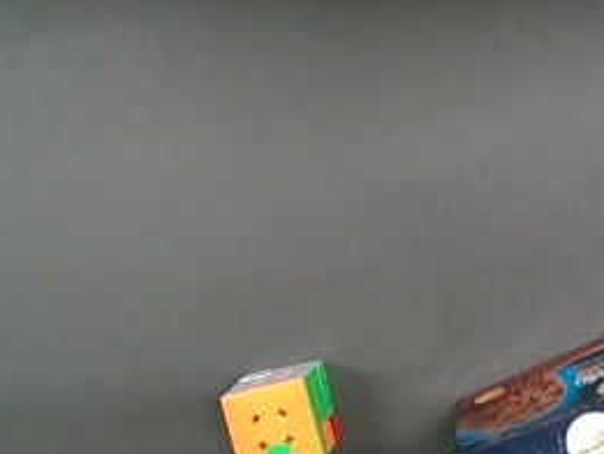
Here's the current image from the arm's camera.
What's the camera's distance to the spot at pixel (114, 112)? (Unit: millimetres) ~652 mm
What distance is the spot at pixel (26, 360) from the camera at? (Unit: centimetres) ~67.9 cm
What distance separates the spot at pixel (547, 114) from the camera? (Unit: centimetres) ~59.8 cm
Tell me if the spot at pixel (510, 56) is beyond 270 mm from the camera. yes
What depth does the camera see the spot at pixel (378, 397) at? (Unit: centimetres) ~63.3 cm
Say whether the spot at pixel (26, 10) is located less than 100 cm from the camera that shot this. yes
